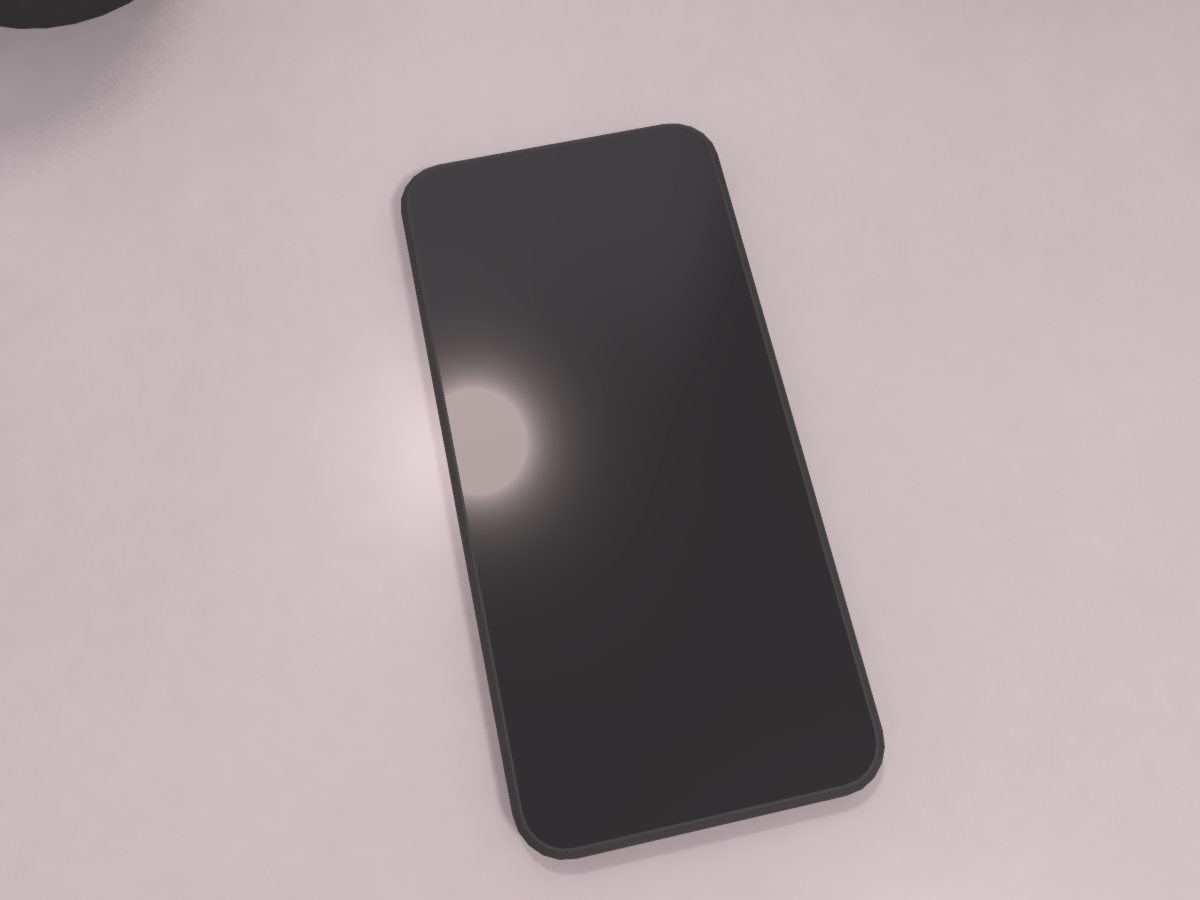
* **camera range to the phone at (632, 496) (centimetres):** 21.6
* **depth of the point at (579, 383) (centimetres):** 22.3
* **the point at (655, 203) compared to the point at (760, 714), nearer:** point at (760, 714)
